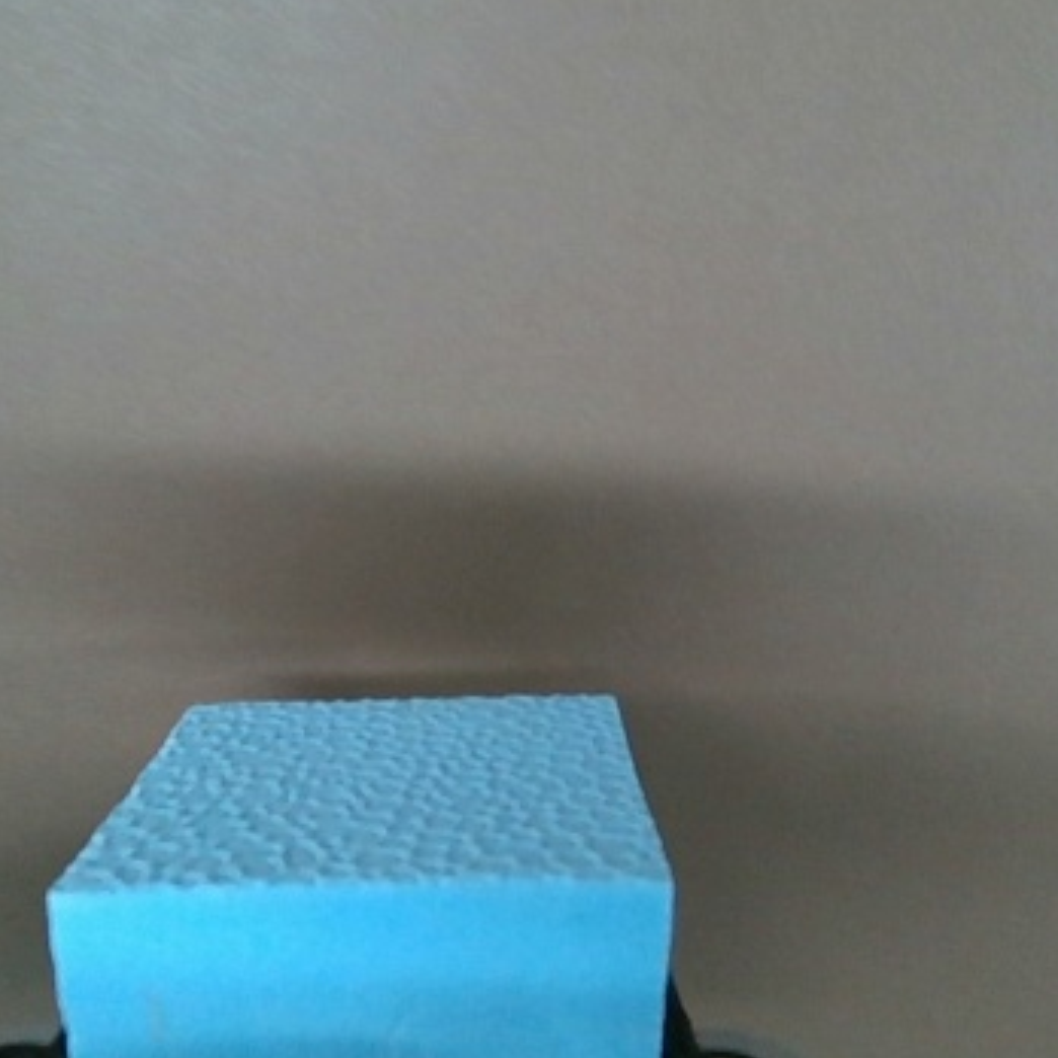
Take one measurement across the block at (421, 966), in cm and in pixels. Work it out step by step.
Real size: about 5.8 cm
Edges: (56, 966), (667, 966)
Size in the image = 667 - 56 = 611 px
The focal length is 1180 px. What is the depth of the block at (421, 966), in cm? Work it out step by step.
Distance from the camera = focal length * real size / size in the image = 1180 * 5.8 / 611 = 11.2 cm
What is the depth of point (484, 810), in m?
0.126
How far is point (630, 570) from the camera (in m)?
0.208
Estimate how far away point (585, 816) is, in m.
0.125
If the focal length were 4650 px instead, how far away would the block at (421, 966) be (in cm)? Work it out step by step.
Distance from the camera = focal length * real size / size in the image = 4650 * 5.8 / 611 = 44.1 cm
